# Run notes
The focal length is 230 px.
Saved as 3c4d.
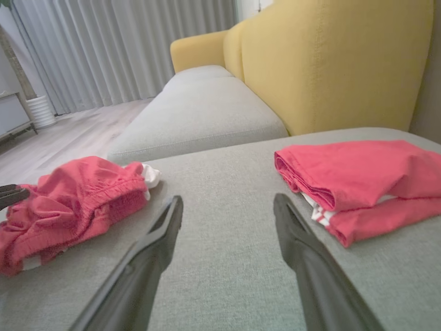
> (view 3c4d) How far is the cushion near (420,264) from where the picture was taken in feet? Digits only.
0.6
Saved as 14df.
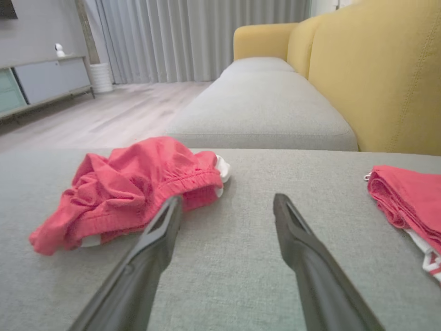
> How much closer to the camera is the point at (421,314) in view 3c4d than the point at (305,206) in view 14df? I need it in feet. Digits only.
0.4
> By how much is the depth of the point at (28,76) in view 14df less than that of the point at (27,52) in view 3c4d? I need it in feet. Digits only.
3.7
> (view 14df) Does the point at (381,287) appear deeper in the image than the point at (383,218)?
No
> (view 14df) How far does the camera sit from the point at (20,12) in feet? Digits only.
7.4
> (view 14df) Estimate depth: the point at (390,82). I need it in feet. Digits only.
1.7
